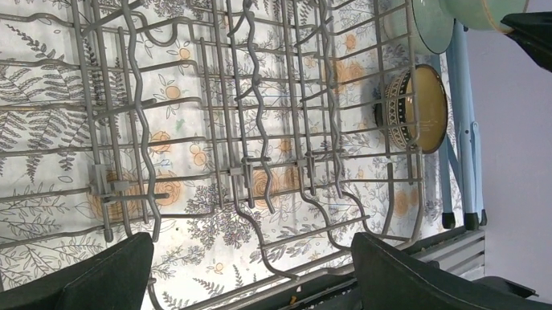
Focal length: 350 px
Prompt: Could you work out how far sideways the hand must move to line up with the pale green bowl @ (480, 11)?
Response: 26 cm to the right

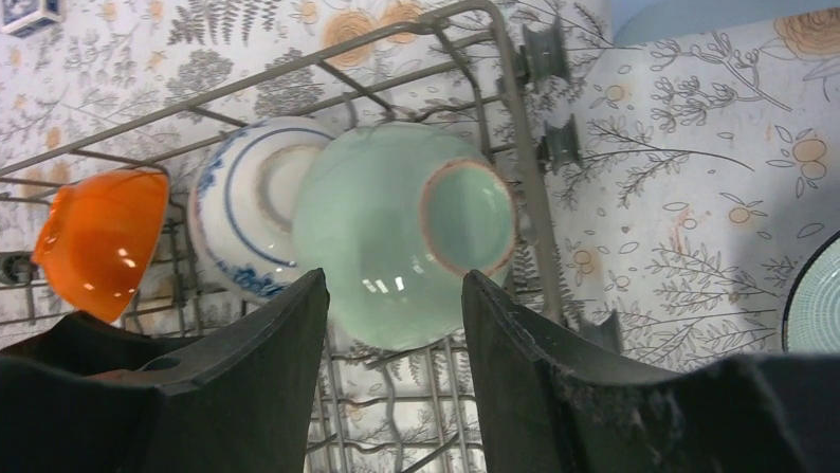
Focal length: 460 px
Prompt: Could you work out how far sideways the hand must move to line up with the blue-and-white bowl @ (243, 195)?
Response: 7 cm to the left

